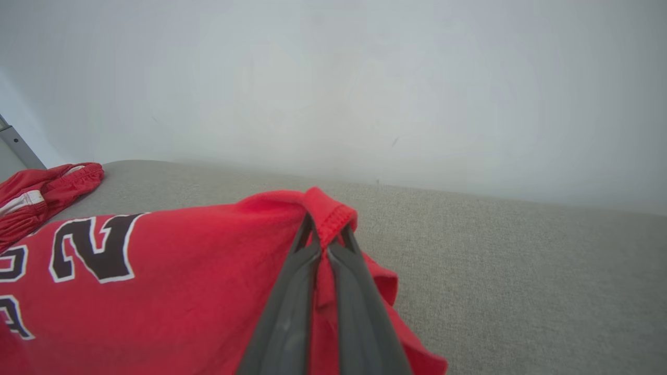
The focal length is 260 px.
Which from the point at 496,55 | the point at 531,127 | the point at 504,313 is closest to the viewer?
the point at 504,313

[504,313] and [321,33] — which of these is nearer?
[504,313]

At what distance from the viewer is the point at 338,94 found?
0.39 m

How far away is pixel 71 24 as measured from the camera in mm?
447

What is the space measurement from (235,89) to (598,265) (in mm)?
508

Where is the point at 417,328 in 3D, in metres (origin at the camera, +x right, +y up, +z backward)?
(0.055, -0.092, -0.164)

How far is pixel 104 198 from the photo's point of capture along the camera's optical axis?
28.3cm

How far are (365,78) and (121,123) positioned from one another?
551mm

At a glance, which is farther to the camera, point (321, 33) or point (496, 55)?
point (321, 33)

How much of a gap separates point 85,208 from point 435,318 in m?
0.37

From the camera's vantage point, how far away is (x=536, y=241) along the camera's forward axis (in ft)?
0.73

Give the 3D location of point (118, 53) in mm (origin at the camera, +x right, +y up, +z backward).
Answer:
(-400, 249, -456)

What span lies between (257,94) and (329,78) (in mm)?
129

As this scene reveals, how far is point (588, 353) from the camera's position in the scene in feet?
0.48

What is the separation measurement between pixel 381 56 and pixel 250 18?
198mm

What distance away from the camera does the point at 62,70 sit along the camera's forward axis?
1.691ft

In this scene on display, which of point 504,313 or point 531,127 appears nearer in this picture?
point 504,313

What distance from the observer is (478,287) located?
18.6cm

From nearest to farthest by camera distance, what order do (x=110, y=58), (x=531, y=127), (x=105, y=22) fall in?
(x=531, y=127), (x=105, y=22), (x=110, y=58)

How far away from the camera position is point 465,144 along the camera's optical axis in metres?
0.38

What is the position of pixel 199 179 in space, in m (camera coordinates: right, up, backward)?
(-0.163, 0.009, -0.310)

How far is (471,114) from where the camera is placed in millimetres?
359

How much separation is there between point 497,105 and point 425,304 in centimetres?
30.1
